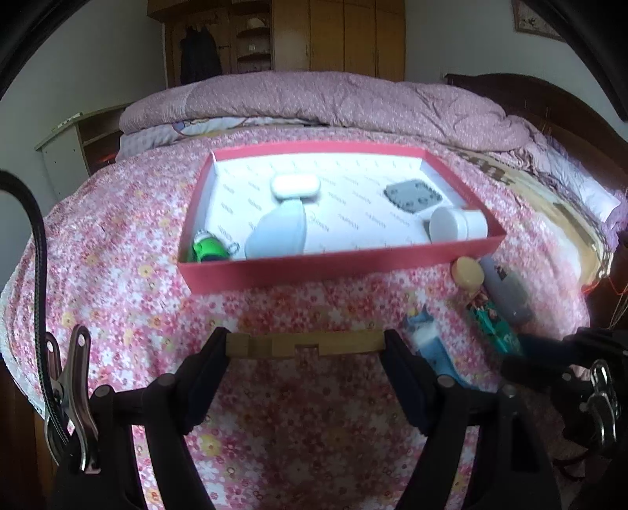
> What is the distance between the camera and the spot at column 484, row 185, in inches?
11.1in
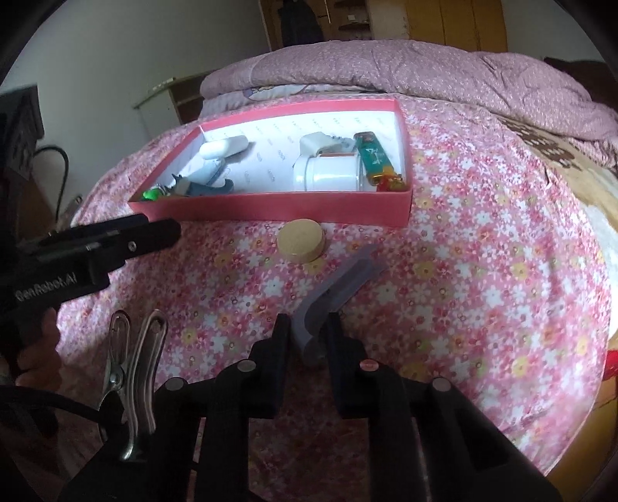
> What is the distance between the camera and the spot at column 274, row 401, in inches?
2.6in
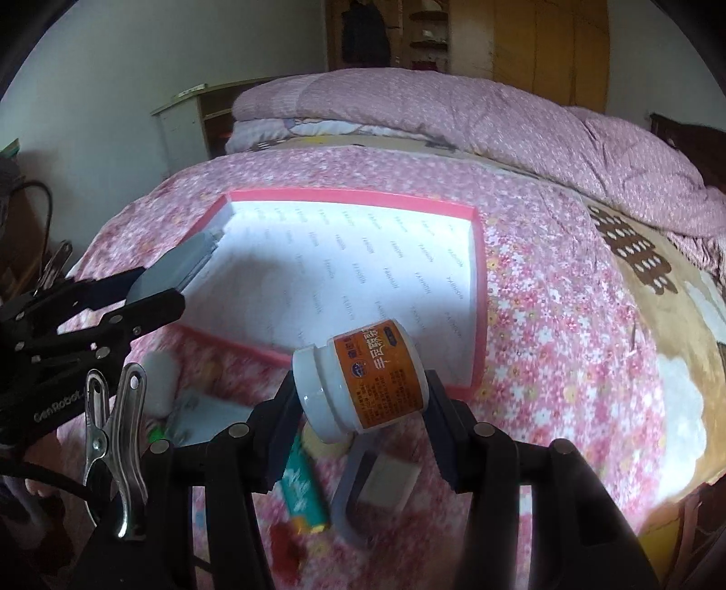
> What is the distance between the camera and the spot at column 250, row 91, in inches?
27.5in
